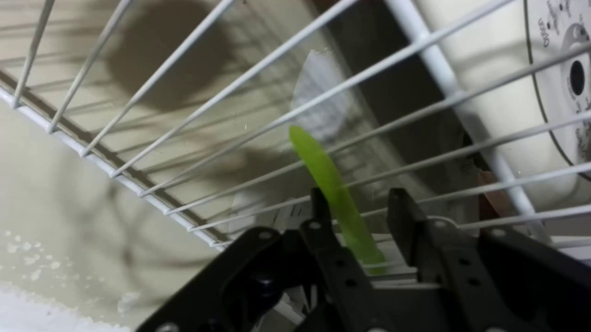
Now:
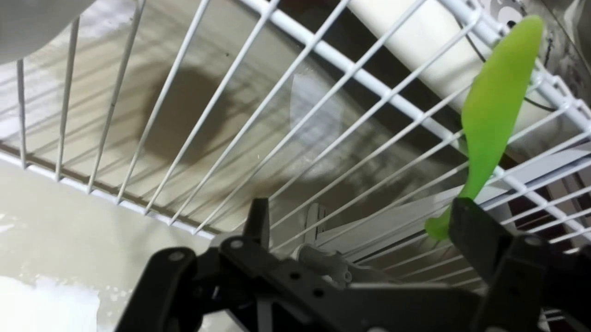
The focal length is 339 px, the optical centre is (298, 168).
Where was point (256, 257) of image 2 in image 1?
on the gripper
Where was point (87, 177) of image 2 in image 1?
[23, 87]
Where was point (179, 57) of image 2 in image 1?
out of view
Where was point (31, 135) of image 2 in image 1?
out of view
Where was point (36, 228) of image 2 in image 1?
out of view
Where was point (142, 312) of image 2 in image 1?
on the gripper
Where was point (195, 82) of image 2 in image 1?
[198, 19]
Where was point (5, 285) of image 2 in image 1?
out of view
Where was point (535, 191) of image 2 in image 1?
hidden
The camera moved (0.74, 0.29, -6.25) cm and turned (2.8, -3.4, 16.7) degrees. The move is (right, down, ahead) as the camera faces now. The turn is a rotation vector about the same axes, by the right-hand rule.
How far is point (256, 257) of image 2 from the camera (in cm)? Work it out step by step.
Match in image 1: it moves with the camera, so can't triangulate
Depth by eye ≈ 10.7 cm
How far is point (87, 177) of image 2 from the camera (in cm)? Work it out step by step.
Match in image 1: (23, 87)
Lens distortion: small
Without the rotation = (23, 87) rotated by (-2.8, 3.4, -16.7) degrees = (47, 183)
Parallax in x = 47 - 87 = -40 px
Pixels from centre = 47 - 298 = -251 px
Depth = (focal length × move right - pixels from centre × move ahead) / parallax = (339 × 0.74 - (-251) × (-6.25)) / (-40) = (250.86 - 1568.75) / (-40) = -1317.89 / (-40) = 32.9 cm
